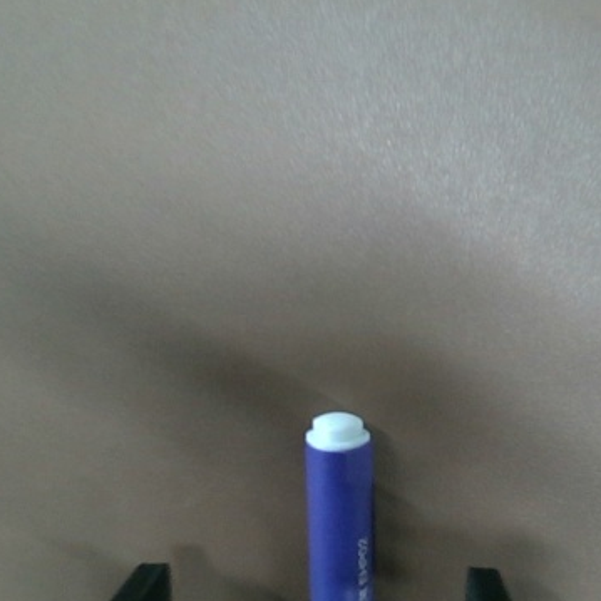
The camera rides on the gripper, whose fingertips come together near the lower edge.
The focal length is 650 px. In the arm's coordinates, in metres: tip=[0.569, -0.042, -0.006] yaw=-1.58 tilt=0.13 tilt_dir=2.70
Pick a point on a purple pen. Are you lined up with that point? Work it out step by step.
Purple pen: at (339, 583)
Spot straight below the gripper: (317, 594)
Gap right in the image ≈ 0.007 m
Gap up in the image ≈ 0.010 m
Image right, in the arm's axes = (cos(yaw), sin(yaw)) = (cos(-1.58), sin(-1.58)) = (-0.009, -1.000)
Image up, in the arm's axes = (-sin(yaw), cos(yaw)) = (1.000, -0.009)
Move = gap right × image right + gap up × image up = 0.007 × (-0.009, -1.000) + 0.010 × (1.000, -0.009) = (0.010, -0.007) m
Goal = tip + move = (0.569, -0.042) + (0.010, -0.007) = (0.579, -0.049) m
Length of the move = √(0.010² + (-0.007)²) = 0.012 m
Lined up (within 0.02 m)? 0.012 < 0.02, so yes
